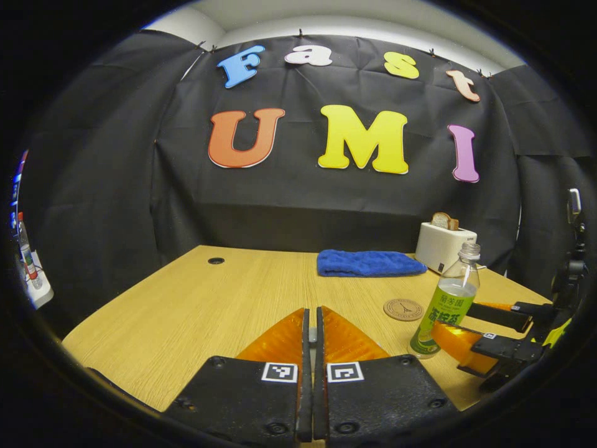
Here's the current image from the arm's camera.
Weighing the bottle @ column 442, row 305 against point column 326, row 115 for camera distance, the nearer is the bottle @ column 442, row 305.
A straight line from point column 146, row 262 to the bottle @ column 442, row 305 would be 92.4 centimeters long.
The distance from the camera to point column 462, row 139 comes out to 55.0 centimeters.
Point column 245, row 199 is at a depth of 68.4 centimeters.
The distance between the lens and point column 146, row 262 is 62.9 centimeters.
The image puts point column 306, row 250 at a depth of 70.7 centimeters.
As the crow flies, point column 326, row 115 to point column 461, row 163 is 59.3 centimeters.
